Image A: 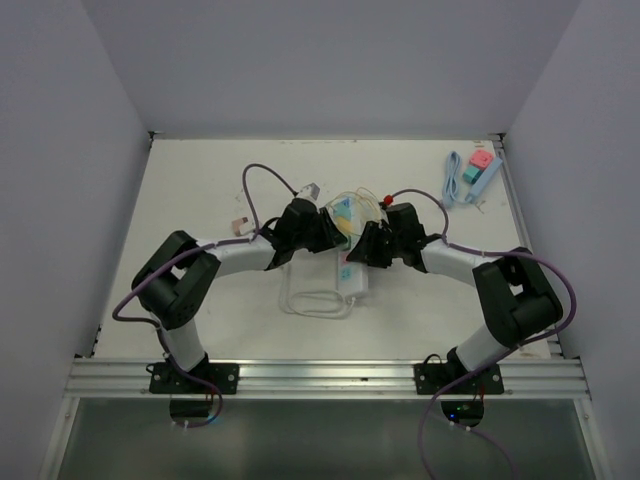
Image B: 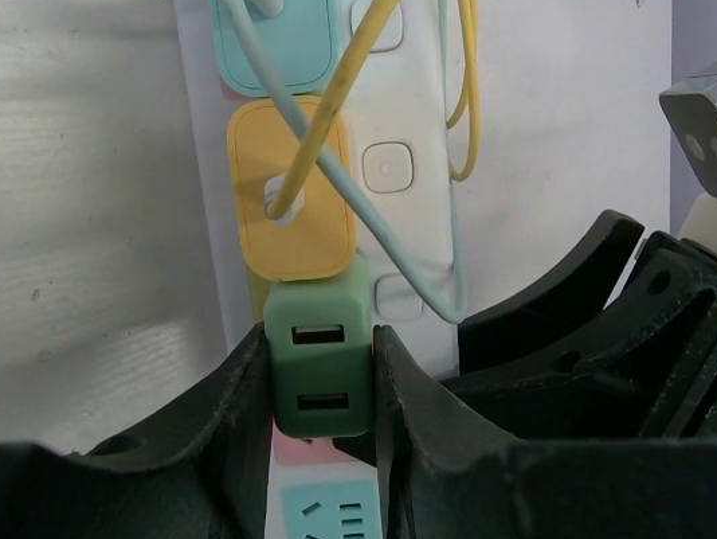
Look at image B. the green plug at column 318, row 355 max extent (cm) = 3.9
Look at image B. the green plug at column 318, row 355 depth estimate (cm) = 12.7
